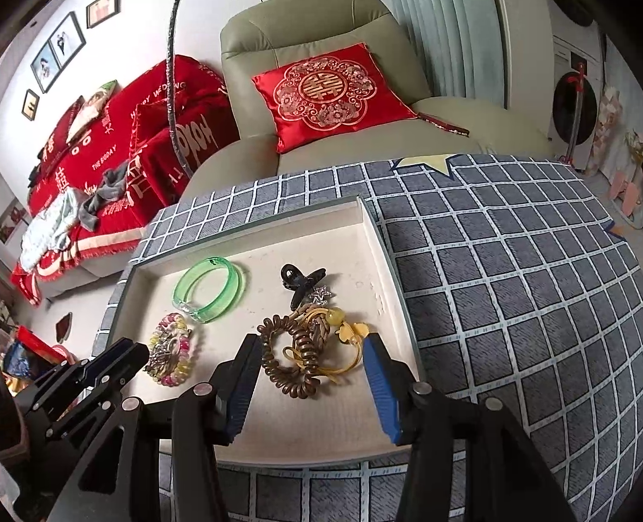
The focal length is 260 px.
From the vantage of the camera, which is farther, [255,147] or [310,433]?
[255,147]

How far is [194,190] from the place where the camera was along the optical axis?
531mm

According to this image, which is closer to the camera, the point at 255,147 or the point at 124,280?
the point at 124,280

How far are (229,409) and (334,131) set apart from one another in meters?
0.70

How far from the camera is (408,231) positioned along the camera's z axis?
238 millimetres

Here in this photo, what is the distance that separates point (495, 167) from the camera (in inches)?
10.83

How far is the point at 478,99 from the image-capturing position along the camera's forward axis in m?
0.60

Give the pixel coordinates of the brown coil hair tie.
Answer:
(295, 354)

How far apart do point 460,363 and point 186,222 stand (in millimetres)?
396

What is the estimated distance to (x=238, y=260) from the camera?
26.2cm

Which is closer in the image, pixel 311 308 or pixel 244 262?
pixel 311 308

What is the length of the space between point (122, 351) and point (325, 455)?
0.16 m

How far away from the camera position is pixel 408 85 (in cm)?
74.7

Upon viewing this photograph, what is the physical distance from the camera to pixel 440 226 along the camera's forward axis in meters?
0.23

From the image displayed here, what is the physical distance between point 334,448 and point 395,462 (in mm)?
42

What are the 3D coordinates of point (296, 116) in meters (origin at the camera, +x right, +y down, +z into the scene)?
(-0.066, -0.414, 0.646)

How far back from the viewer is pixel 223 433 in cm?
5.9

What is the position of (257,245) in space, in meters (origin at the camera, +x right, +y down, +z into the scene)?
(-0.068, -0.017, 0.264)
